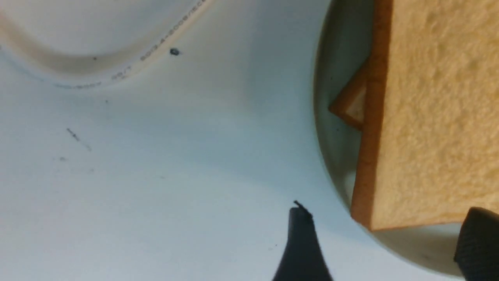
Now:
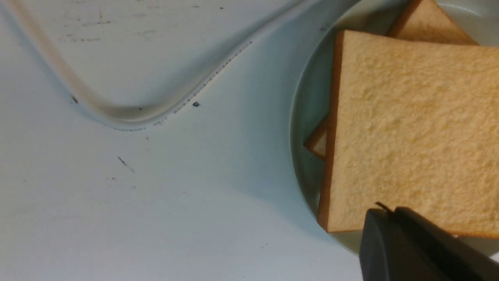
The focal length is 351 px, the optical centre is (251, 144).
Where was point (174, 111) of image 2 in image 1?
[144, 61]
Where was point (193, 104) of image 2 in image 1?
[170, 51]
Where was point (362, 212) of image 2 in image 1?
[420, 201]
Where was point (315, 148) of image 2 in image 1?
[348, 111]
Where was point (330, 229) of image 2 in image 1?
[374, 226]
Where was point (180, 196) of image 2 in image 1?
[156, 183]
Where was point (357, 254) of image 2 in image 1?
[406, 259]
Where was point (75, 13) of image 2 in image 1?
out of view
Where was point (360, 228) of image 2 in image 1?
[416, 224]
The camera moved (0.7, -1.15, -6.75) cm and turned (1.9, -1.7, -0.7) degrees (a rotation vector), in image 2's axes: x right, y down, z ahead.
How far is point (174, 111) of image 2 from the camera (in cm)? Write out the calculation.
Match in image 1: (144, 61)
Lens distortion: small
Without the rotation = (144, 61) rotated by (-1.9, 1.7, 0.7) degrees = (157, 73)
Parallax in y = 73 - 111 = -38 px
Pixels from centre = 73 - 144 = -71 px
Depth = (focal length · move down - pixels from centre · move ahead) / parallax = (351 · (-1.15) - (-71) · (-6.75)) / (-38) = (-403.65 - 479.25) / (-38) = -882.9 / (-38) = 23.2 cm
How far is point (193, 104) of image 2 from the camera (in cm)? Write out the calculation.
Match in image 1: (170, 51)
Lens distortion: small
Without the rotation = (170, 51) rotated by (-1.9, 1.7, 0.7) degrees = (183, 63)
Parallax in y = 63 - 104 = -41 px
Pixels from centre = 63 - 144 = -81 px
Depth = (focal length · move down - pixels from centre · move ahead) / parallax = (351 · (-1.15) - (-81) · (-6.75)) / (-41) = (-403.65 - 546.75) / (-41) = -950.4 / (-41) = 23.2 cm
